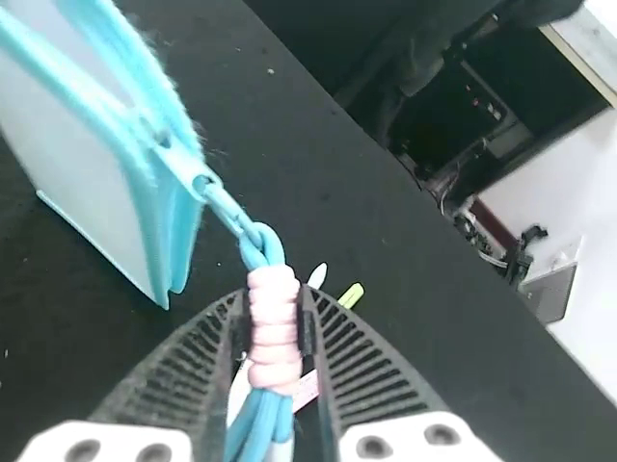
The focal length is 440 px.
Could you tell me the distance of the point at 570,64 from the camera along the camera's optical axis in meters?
1.318

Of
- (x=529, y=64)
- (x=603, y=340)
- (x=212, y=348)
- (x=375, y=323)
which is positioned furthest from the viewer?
(x=529, y=64)

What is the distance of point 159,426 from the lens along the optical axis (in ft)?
0.258

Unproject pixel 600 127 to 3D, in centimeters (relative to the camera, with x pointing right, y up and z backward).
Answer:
(92.2, 30.7, -136.1)

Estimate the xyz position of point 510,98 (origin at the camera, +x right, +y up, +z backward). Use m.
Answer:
(0.683, 0.421, -1.450)

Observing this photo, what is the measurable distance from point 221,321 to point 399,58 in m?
0.764

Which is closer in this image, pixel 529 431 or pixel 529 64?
pixel 529 431

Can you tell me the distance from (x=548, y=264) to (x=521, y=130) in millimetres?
451

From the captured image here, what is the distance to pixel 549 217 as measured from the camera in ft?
4.934

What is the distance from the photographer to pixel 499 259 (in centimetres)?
150.9

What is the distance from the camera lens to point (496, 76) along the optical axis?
1437mm

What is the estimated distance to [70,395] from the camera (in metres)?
0.252

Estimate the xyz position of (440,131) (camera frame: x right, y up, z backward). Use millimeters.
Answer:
(485, 337, -1555)

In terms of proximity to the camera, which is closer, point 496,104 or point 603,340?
point 603,340

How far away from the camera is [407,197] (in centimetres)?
46.4

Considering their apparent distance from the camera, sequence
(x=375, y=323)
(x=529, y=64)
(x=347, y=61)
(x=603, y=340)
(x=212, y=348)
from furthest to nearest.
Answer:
(x=529, y=64), (x=603, y=340), (x=347, y=61), (x=375, y=323), (x=212, y=348)

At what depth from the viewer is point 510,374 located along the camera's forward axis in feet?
1.354

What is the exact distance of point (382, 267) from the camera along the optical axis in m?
0.401

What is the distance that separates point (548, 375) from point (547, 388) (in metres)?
0.014

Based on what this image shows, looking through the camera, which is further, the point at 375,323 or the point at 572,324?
the point at 572,324

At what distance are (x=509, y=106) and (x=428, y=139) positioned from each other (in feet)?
0.906

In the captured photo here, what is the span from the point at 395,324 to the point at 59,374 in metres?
0.254

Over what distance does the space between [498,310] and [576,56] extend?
1192 mm
